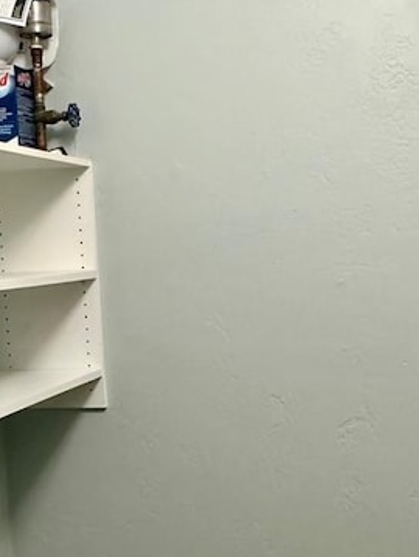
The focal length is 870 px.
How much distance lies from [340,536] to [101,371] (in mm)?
762

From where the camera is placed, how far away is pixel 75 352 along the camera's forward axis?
2.33 metres

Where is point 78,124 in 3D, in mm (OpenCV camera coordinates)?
(-336, -392, 2318)

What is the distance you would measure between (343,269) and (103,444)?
80 cm

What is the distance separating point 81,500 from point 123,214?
78 centimetres

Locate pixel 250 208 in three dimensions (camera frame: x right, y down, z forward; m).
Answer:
(0.11, -0.17, 2.22)

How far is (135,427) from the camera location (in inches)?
91.1

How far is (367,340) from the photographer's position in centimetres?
215

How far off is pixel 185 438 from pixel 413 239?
78cm

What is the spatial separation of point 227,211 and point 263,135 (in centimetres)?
21

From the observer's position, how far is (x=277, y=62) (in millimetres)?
2200

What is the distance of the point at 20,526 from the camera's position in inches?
94.8

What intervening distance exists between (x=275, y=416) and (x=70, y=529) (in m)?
0.67

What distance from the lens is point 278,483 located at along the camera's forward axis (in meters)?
2.21

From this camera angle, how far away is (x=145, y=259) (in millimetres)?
2299

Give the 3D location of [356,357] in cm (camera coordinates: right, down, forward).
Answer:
(37, 20, 216)

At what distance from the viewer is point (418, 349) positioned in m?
2.12

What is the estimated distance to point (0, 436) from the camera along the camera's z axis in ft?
7.90
